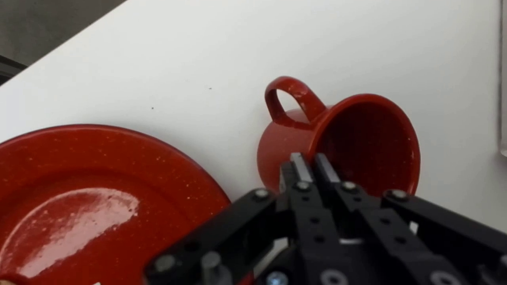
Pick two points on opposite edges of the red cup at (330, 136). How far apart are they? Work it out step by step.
Physical size ~ 11.1 cm
Edge pixels: (263, 133), (417, 140)
Size in the image = sqrt((417 - 263)**2 + (140 - 133)**2) = 154 px
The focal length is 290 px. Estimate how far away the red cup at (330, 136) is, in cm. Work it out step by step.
Depth = focal length * physical size / size in the image = 290 * 11.1 / 154 = 20.9 cm
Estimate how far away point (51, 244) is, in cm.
23.5
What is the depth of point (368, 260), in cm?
8.9
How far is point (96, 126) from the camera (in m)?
0.221
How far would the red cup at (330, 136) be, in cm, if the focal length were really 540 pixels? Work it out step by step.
Depth = focal length * physical size / size in the image = 540 * 11.1 / 154 = 38.9 cm
